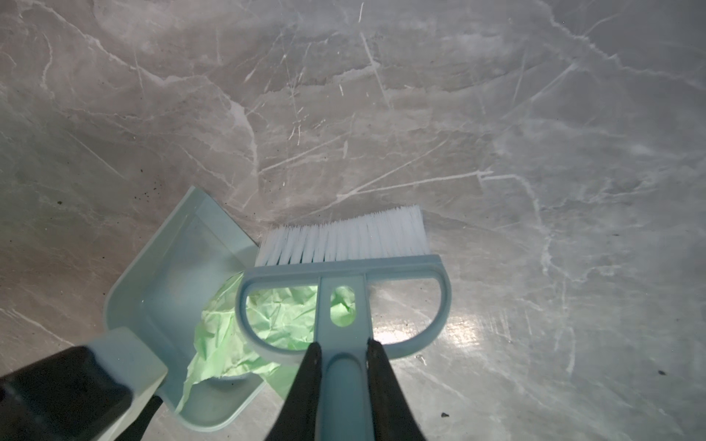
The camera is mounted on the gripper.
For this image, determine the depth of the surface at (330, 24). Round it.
0.17 metres
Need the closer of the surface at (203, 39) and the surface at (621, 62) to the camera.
the surface at (621, 62)
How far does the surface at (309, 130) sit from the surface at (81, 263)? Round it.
0.22 metres
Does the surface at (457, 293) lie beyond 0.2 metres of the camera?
no
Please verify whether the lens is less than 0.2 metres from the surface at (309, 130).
yes
